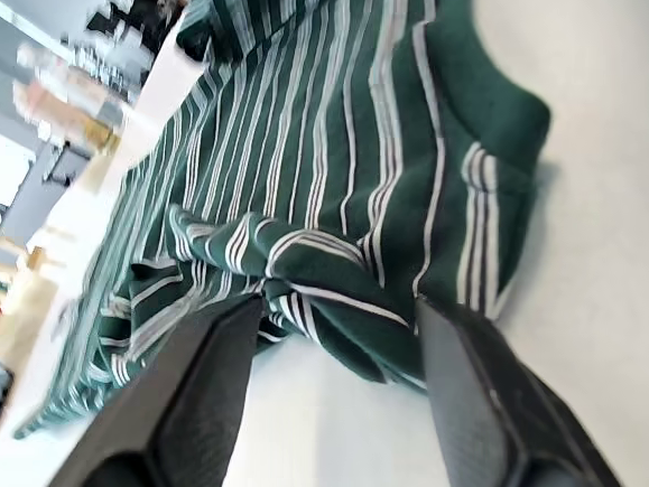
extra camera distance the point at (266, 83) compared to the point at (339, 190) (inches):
5
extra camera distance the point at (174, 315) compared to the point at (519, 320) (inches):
4
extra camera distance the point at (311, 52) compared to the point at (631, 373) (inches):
7
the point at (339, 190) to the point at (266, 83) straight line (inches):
6
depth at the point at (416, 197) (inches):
5
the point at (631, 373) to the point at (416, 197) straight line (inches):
3
